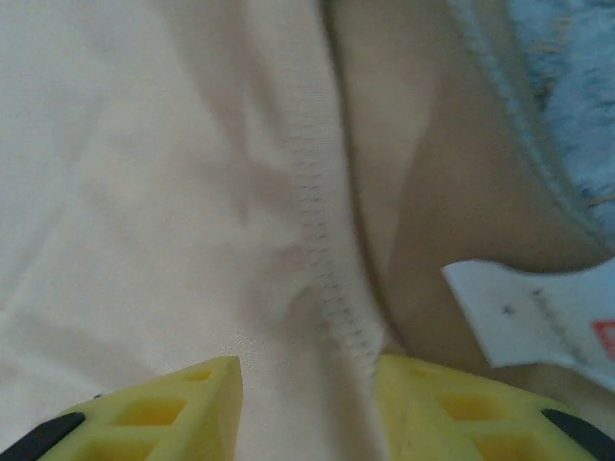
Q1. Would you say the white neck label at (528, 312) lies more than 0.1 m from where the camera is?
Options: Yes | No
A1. No

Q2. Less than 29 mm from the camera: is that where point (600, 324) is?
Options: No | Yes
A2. No

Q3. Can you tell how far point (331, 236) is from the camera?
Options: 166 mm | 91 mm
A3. 91 mm

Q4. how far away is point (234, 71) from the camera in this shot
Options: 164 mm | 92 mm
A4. 92 mm

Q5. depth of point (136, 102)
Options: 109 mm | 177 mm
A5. 109 mm

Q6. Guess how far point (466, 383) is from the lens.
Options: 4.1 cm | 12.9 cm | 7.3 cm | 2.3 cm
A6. 7.3 cm

